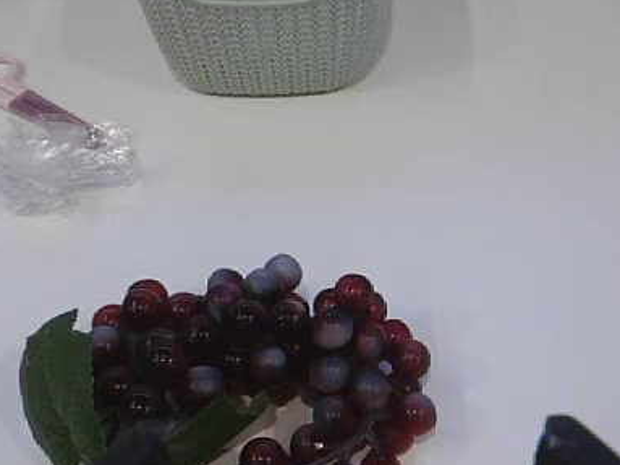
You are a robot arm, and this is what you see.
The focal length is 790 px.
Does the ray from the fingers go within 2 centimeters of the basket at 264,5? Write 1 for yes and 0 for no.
0
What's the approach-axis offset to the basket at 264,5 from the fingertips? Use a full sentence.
Along where the gripper points, the separation between its tips and the basket at 264,5 is 0.363 meters.
